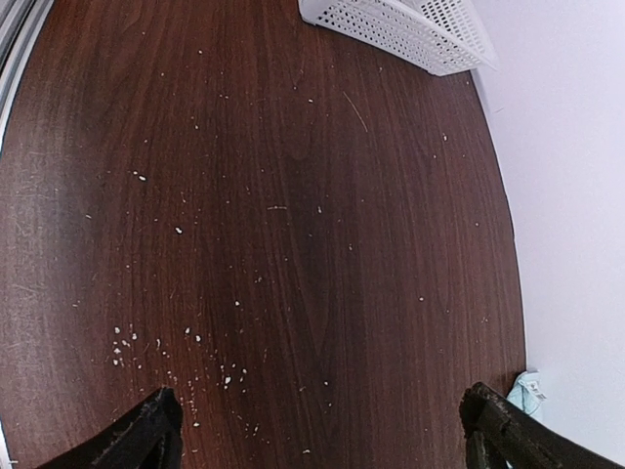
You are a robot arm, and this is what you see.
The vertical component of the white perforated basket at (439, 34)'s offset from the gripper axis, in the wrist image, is 18 cm up.
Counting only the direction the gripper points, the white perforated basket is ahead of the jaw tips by 36 cm.
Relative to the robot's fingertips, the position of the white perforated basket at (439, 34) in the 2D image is higher.
